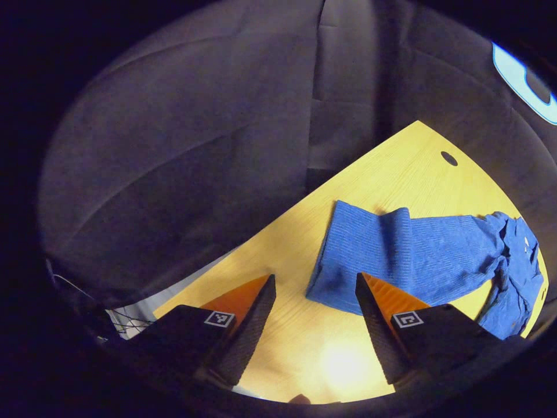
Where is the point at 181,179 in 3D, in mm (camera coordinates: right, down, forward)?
(-294, -100, 498)

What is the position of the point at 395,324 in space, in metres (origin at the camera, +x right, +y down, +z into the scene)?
(0.050, 0.061, 0.056)

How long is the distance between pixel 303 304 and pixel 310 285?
0.02 meters

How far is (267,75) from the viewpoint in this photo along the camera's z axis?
1.263 feet

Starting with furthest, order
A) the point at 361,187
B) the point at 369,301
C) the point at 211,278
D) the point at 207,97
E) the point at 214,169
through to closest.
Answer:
1. the point at 214,169
2. the point at 207,97
3. the point at 361,187
4. the point at 211,278
5. the point at 369,301

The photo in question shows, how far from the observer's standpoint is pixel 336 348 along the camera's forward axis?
119 mm

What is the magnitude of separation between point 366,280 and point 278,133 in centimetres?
56.6

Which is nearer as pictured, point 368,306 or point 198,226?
point 368,306

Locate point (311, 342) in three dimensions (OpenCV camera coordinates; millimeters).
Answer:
(22, 138, 125)

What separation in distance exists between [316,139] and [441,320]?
71.8 cm

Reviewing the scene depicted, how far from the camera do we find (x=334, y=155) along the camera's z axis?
69.6 cm

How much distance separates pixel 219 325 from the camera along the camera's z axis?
66 mm

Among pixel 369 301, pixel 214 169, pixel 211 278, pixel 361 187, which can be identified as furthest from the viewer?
pixel 214 169

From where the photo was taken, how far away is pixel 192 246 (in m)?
0.70

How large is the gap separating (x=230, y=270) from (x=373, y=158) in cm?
27.5

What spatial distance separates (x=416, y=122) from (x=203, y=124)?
0.59 m

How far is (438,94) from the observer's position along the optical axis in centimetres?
26.7

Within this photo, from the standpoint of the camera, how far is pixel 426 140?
313 millimetres

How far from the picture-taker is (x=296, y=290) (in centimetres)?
15.8

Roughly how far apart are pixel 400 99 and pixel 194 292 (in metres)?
0.71

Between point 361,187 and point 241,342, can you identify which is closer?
point 241,342

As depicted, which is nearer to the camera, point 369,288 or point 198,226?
point 369,288

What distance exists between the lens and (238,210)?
2.334 feet
